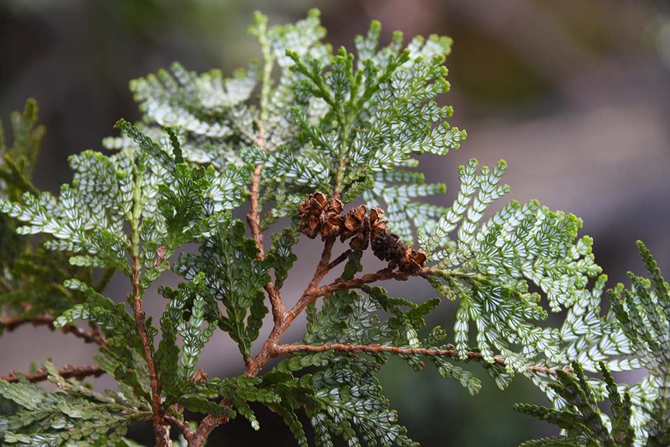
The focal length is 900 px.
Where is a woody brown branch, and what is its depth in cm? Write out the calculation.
Position in the image: (387, 349)
Opposite edges: (275, 345), (554, 369)
Apparent size = √((554 - 275)² + (369 - 345)²) = 280 px
Real size ≈ 6.3 cm
Depth = focal length × real size / apparent size = 900 × 6.3 / 280 = 20.2 cm
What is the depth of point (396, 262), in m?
0.201
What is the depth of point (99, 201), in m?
0.222
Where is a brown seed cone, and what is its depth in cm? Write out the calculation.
Position in the image: (321, 216)
Opposite edges: (299, 205), (342, 227)
Apparent size = √((342 - 299)² + (227 - 205)²) = 48 px
Real size ≈ 1.1 cm
Depth = focal length × real size / apparent size = 900 × 1.1 / 48 = 20.6 cm
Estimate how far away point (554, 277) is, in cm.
20.1
